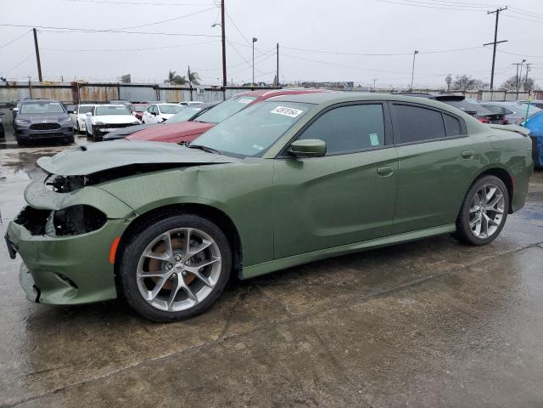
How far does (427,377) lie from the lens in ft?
8.18

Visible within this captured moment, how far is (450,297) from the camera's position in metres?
3.49

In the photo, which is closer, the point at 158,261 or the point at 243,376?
the point at 243,376

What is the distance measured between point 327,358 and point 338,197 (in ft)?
4.24

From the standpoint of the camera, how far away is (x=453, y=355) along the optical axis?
271 centimetres

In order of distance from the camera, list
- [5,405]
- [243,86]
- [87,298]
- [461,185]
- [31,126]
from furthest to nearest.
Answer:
[243,86] → [31,126] → [461,185] → [87,298] → [5,405]

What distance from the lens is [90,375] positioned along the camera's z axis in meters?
2.48

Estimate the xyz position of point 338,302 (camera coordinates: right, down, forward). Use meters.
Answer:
(0.51, 0.75, 3.38)

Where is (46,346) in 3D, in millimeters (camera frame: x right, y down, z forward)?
(-1404, 886, 2768)

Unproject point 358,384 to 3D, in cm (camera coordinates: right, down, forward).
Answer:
(47, 98, 242)

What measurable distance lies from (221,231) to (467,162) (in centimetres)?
252

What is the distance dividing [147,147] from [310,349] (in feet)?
6.58

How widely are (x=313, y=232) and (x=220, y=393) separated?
1468 mm

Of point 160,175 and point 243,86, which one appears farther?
point 243,86

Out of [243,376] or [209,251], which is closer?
[243,376]

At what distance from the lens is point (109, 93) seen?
98.6 feet

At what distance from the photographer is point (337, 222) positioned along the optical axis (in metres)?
3.54

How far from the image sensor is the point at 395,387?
7.91 ft

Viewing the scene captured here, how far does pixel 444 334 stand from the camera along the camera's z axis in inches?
116

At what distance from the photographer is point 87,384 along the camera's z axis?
2400 millimetres

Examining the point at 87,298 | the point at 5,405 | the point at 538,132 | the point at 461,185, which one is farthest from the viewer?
the point at 538,132

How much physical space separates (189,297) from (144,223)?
0.62m

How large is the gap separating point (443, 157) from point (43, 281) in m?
3.37
